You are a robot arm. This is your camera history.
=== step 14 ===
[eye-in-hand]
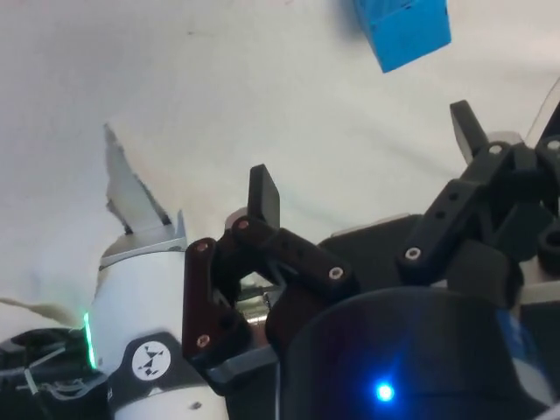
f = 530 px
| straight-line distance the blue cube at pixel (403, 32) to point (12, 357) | 66.4 centimetres |
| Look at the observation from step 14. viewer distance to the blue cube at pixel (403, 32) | 34.1 centimetres |
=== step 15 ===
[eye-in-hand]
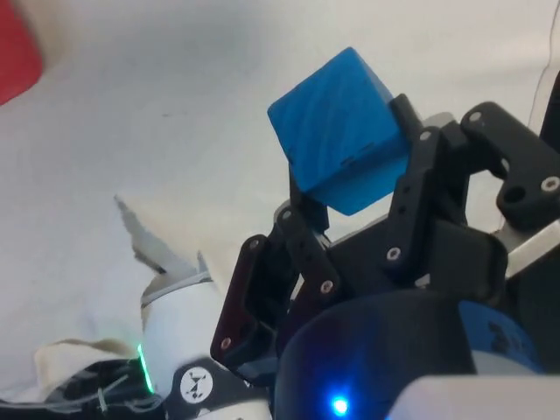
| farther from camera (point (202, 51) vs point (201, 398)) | point (201, 398) |
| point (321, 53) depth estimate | 39.9 centimetres |
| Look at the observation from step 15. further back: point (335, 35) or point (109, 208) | point (109, 208) |
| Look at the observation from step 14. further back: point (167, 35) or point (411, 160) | point (411, 160) |
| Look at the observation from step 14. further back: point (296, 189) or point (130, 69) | point (296, 189) |
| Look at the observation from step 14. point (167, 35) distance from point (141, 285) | 27.6 centimetres |
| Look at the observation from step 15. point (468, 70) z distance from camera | 46.7 centimetres |
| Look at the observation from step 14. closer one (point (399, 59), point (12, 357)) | point (399, 59) |
